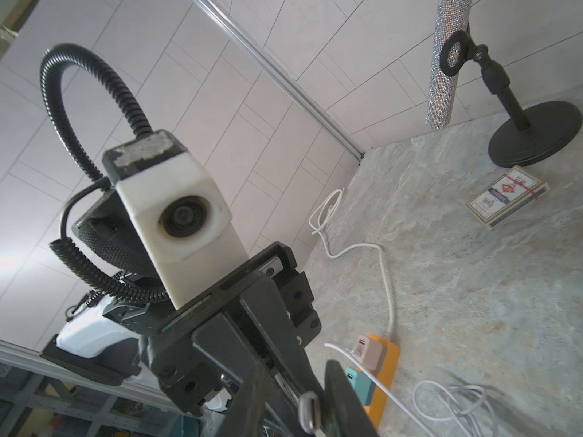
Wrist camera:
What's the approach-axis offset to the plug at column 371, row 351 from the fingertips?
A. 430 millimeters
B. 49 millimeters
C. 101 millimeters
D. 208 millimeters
D.
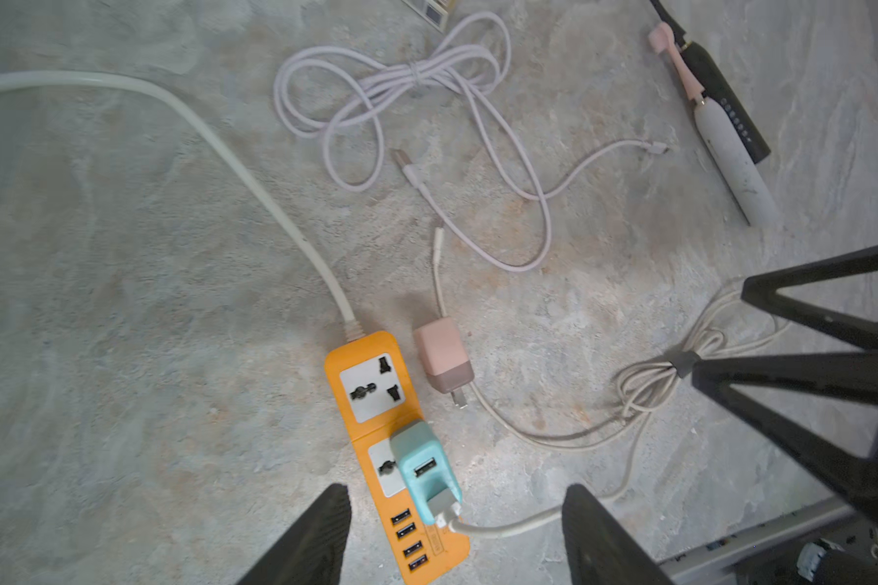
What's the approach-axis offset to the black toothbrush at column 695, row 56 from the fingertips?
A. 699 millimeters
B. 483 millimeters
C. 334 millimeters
C.
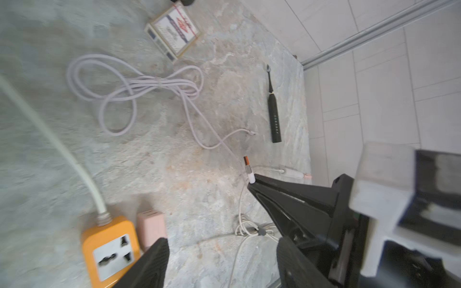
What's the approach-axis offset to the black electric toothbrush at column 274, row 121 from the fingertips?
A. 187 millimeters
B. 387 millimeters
B.
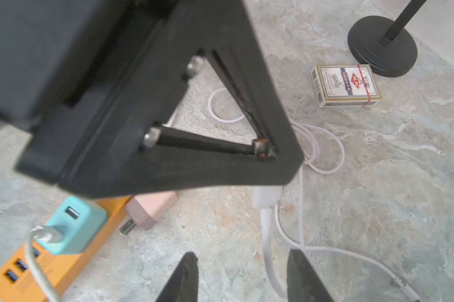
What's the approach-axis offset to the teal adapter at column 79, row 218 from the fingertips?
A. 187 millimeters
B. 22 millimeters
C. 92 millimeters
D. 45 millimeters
C.
